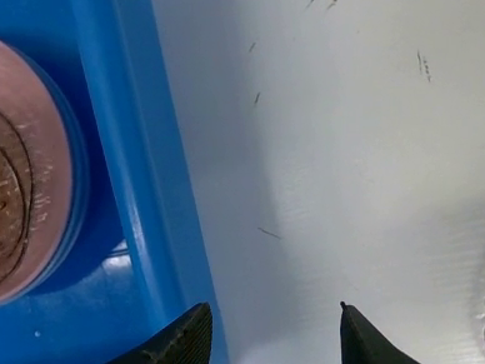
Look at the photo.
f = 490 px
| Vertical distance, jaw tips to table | 21.3cm |
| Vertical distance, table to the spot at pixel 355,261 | 0.0cm |
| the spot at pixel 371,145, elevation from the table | 0.0cm |
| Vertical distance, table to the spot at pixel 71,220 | 4.2cm |
